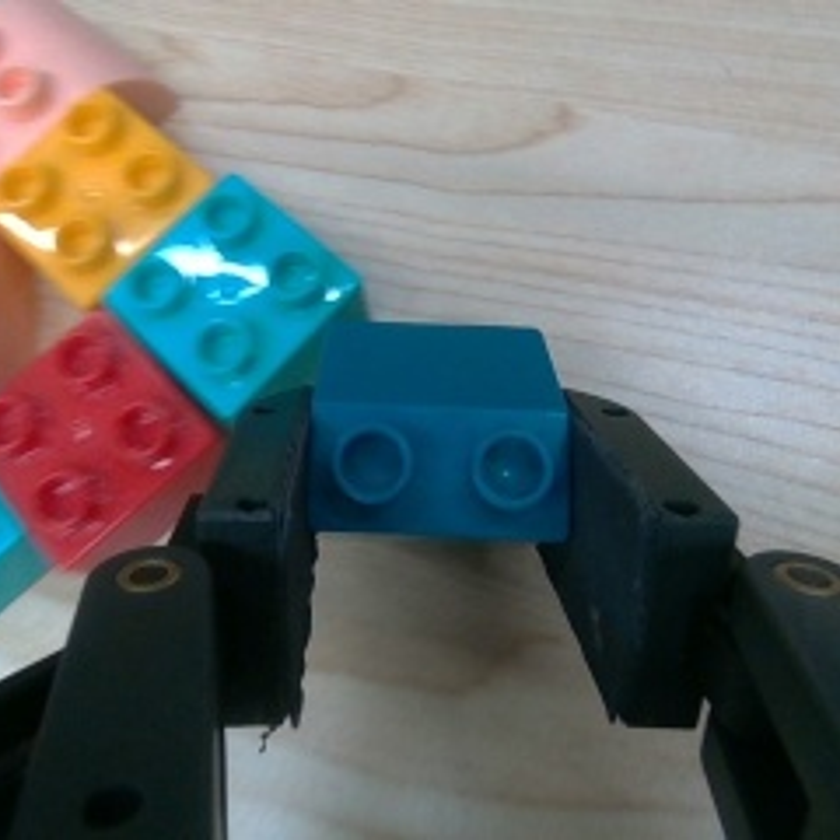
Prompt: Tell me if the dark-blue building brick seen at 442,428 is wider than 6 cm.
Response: No

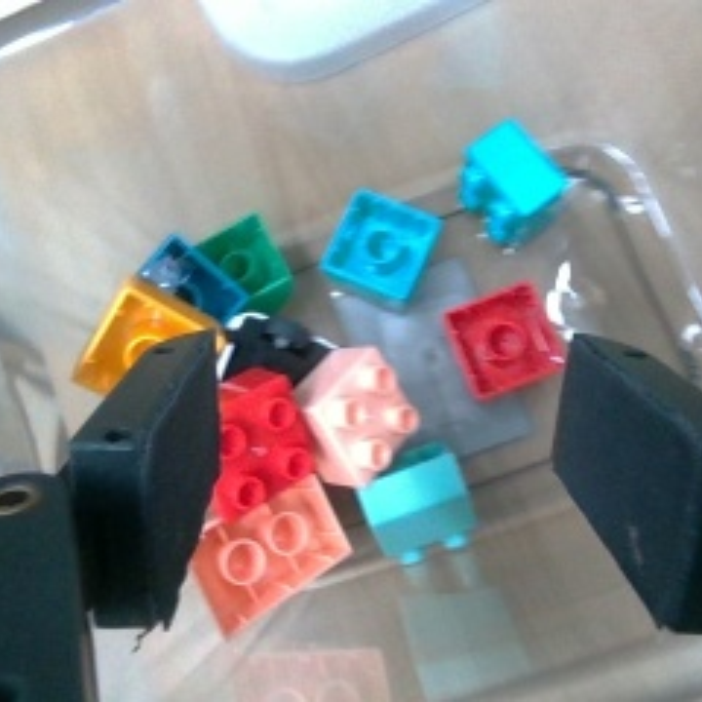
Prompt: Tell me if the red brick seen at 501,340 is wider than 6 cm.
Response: No

